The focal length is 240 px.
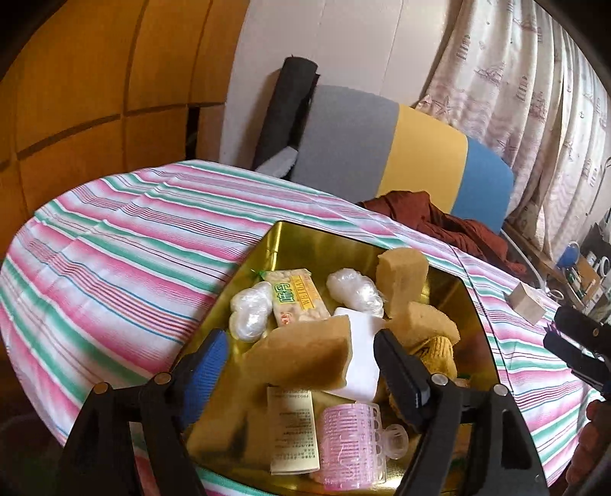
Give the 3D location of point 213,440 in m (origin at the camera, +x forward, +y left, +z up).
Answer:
(0.131, 0.064, -0.129)

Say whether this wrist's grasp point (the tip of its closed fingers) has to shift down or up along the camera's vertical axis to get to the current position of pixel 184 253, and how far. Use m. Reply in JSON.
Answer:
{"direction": "up", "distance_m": 0.053}

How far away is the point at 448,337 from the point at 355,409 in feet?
0.352

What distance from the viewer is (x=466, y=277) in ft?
1.252

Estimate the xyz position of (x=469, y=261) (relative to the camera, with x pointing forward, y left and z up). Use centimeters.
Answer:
(45.1, -40.2, 1.2)

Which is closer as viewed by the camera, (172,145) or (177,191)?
(177,191)

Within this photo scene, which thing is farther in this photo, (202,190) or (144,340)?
(202,190)

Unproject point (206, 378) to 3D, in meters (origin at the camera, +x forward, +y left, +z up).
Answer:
(0.084, 0.039, -0.046)

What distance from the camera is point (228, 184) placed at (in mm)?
471

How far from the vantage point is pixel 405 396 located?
71 mm

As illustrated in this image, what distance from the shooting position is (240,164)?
127.6 centimetres

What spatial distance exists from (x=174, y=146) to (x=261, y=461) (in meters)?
1.040

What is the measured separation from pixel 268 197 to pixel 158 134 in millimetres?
606

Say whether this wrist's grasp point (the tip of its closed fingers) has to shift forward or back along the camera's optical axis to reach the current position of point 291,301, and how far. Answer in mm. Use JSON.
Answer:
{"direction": "forward", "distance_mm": 90}

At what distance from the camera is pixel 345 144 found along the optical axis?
0.876 meters

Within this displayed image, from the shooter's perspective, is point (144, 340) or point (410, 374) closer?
point (410, 374)

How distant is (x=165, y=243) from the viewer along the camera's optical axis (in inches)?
11.35

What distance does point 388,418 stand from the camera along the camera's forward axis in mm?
159

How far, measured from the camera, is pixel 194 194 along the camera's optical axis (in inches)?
16.35

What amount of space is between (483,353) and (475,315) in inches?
2.06

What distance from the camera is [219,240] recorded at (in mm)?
319

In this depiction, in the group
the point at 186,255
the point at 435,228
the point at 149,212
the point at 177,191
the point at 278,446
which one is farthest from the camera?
the point at 435,228

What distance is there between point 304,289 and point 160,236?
22.6cm

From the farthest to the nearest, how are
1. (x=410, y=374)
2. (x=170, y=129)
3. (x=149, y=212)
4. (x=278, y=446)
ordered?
(x=170, y=129) > (x=149, y=212) > (x=278, y=446) > (x=410, y=374)

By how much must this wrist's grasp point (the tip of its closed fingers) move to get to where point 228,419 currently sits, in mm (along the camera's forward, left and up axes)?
(17, 55, -83)

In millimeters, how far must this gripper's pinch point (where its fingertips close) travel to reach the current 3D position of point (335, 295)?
135

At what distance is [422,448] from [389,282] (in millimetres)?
214
